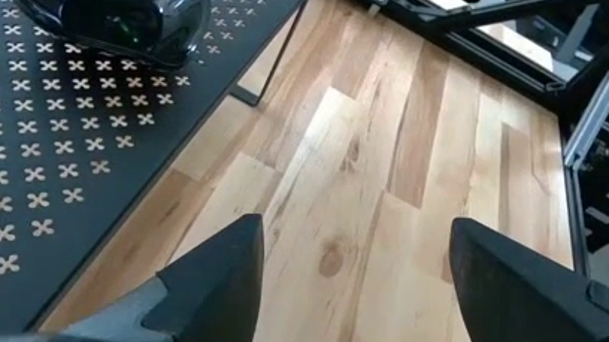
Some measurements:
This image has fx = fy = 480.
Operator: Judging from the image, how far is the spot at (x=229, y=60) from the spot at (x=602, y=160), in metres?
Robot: 0.673 metres
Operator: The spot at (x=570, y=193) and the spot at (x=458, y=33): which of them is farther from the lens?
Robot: The spot at (x=458, y=33)
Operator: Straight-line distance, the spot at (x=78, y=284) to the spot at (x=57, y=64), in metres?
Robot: 0.157 metres
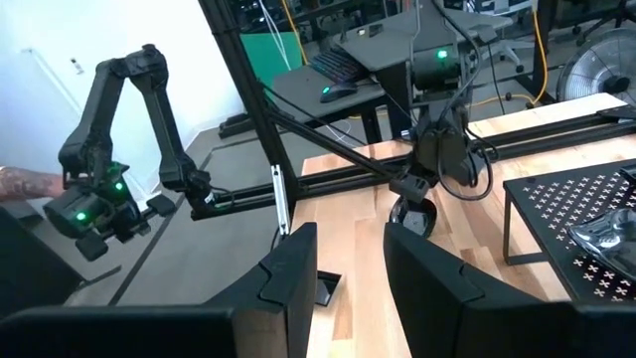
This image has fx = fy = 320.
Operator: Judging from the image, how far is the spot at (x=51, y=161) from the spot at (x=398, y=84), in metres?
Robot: 3.019 metres
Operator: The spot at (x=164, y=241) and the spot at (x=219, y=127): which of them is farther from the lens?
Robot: The spot at (x=219, y=127)
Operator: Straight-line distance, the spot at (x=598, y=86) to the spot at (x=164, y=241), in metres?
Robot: 2.852 metres
